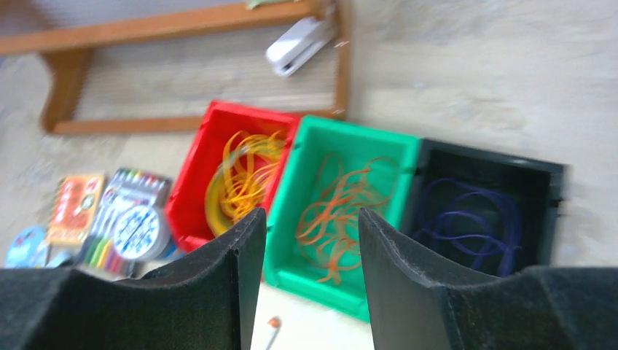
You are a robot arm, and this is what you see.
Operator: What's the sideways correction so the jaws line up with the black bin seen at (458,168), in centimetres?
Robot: 14cm right.
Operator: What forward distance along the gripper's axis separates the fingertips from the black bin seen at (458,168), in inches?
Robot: The black bin seen at (458,168): 5in.
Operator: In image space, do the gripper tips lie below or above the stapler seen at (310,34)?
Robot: In the image, the gripper tips are below the stapler seen at (310,34).
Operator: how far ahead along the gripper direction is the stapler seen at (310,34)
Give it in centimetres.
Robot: The stapler seen at (310,34): 31cm.
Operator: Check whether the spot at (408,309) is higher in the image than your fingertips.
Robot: No.
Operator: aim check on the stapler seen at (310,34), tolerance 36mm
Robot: No.
